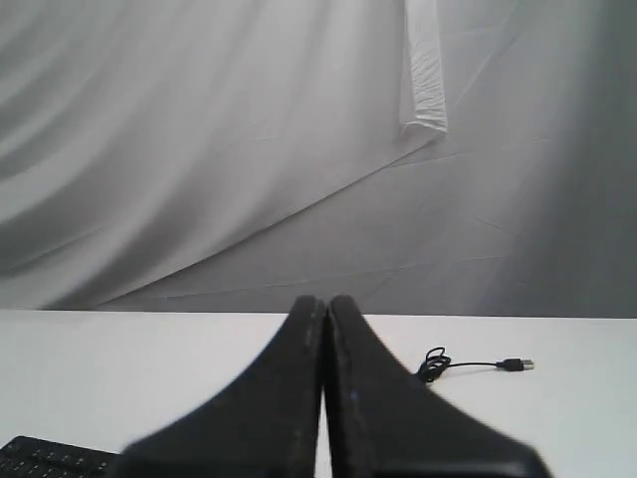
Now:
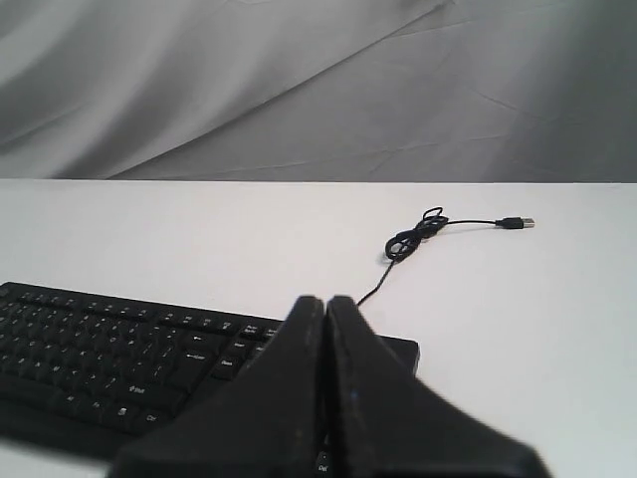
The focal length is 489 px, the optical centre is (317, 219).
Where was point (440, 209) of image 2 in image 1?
[442, 349]
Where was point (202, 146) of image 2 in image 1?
[209, 266]
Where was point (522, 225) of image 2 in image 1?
[522, 367]
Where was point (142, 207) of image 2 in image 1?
[151, 343]
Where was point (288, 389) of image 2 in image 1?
on the gripper
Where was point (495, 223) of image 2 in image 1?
[496, 365]
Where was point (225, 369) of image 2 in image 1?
out of view
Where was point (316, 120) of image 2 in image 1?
[319, 242]
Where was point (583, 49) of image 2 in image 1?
[567, 179]
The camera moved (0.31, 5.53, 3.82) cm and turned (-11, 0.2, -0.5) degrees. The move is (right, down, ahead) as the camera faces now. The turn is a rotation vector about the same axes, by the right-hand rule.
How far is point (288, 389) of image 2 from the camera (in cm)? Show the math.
Match in image 1: it moves with the camera, so can't triangulate
Depth ≈ 7.3 cm
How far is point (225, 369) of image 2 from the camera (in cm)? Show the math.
Match in image 1: out of view, so can't triangulate
Depth ≈ 36.0 cm
